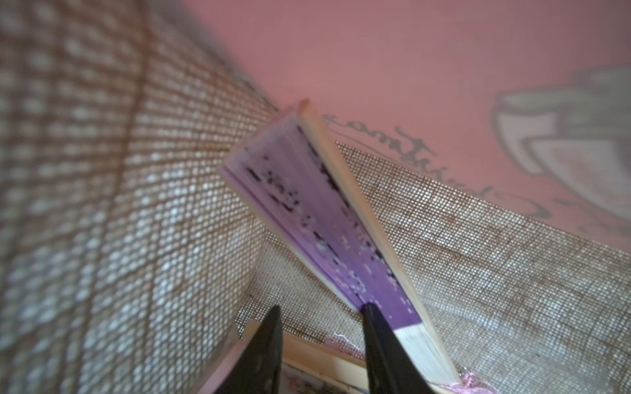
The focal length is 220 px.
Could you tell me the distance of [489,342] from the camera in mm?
173

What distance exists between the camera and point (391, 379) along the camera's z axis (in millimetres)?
62

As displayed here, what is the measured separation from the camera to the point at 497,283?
17.1cm

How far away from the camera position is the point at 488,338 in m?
0.173

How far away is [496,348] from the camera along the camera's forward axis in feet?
0.565

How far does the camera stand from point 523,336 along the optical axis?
6.65 inches

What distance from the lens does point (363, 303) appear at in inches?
3.94
